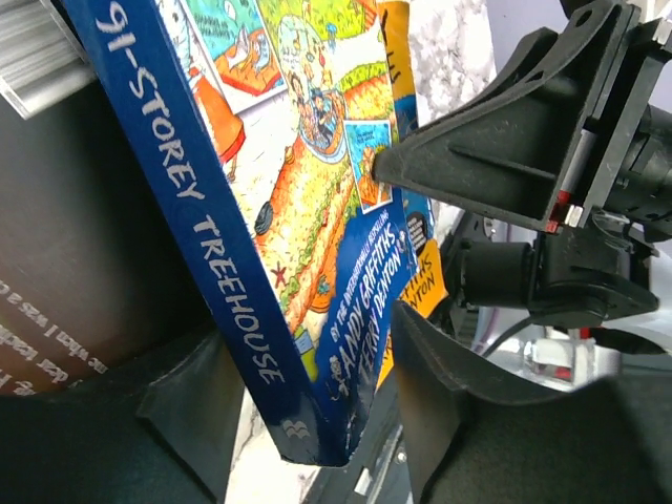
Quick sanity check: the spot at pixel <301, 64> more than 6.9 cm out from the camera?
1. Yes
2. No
1
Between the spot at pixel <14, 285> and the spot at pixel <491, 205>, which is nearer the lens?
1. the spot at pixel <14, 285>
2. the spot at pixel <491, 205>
1
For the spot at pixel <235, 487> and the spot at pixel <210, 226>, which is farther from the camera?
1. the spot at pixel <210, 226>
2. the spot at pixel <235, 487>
2
